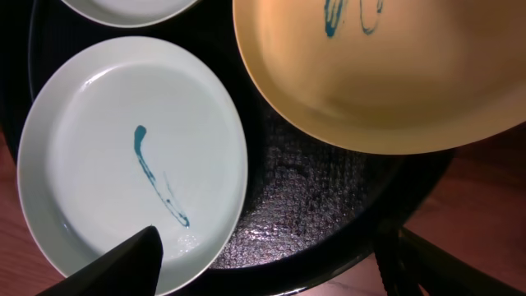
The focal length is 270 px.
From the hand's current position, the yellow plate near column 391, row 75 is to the right.
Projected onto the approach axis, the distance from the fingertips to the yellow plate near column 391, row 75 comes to 8.1 centimetres.
